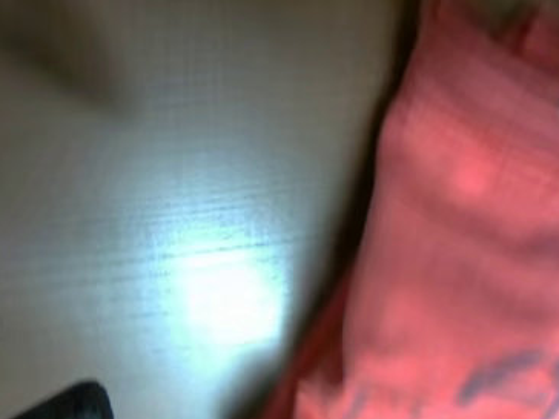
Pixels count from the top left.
The segment joining the surface at <271, 326> and the surface at <85, 409> has a length of 0.11 m.
The segment joining the surface at <8, 138> and the surface at <521, 395> has a length of 0.22 m.
The segment joining the surface at <52, 376> and the surface at <519, 197> has a length of 0.18 m.
